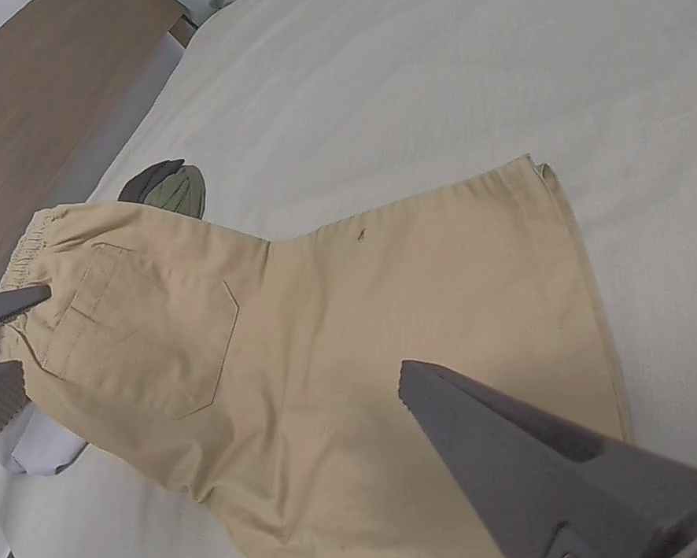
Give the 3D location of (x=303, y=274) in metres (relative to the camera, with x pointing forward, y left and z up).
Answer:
(0.324, 0.035, 0.003)

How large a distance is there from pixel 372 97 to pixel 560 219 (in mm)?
266

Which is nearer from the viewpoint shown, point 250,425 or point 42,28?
point 250,425

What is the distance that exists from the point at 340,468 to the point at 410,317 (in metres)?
0.096

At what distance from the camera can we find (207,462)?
0.903 ft

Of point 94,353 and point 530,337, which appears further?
point 94,353

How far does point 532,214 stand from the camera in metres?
0.246

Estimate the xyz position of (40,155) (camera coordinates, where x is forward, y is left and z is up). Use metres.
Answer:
(0.782, 0.751, 0.276)

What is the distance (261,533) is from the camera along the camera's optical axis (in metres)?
0.235

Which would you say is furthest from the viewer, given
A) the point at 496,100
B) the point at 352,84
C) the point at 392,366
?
the point at 352,84

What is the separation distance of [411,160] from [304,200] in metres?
0.116

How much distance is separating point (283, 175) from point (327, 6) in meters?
0.414

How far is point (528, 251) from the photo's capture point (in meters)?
0.244

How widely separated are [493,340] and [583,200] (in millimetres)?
104

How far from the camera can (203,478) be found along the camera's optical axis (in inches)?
10.72

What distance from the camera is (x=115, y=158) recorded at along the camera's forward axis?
885 millimetres

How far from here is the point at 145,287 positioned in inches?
12.07

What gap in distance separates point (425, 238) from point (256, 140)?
13.60 inches

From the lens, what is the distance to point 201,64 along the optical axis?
0.906m

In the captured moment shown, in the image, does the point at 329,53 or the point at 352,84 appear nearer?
the point at 352,84

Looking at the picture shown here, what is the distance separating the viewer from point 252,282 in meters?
0.349

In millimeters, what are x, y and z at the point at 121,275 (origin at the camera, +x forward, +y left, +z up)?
(297, 178, -5)

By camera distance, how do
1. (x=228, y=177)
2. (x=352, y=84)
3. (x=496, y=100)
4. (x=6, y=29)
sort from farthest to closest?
(x=6, y=29) → (x=228, y=177) → (x=352, y=84) → (x=496, y=100)
